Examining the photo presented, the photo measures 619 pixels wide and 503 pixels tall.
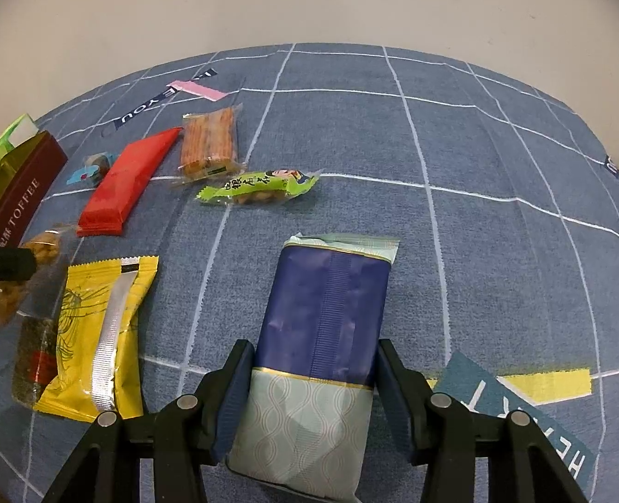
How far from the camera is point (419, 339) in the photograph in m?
0.122

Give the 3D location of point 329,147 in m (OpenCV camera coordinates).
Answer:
(0.014, -0.075, 0.195)

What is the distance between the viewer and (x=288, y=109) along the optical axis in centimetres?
22.7

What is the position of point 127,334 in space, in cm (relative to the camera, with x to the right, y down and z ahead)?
(-8.8, 3.8, 11.1)

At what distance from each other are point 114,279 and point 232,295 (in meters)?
0.071

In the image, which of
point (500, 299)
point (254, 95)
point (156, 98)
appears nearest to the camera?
point (500, 299)

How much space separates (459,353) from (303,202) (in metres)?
0.120

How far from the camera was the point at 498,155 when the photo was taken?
7.56 inches

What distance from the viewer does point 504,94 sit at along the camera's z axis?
0.853 feet

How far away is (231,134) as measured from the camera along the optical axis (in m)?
0.189

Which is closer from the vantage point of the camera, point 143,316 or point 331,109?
point 143,316

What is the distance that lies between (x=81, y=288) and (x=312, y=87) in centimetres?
25.7

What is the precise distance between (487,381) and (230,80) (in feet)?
1.163

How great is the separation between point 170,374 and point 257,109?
220mm

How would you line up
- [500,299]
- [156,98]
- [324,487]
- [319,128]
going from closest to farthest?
[324,487] < [500,299] < [319,128] < [156,98]

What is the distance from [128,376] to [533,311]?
217mm

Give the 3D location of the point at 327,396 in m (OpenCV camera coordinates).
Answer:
(0.007, 0.053, 0.095)

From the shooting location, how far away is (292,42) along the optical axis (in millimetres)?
333

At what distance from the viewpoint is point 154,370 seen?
0.119 metres

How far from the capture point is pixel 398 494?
8.4 centimetres

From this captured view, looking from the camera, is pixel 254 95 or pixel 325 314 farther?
pixel 254 95

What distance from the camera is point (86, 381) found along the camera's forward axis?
9.2cm

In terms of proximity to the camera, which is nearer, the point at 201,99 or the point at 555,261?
the point at 555,261
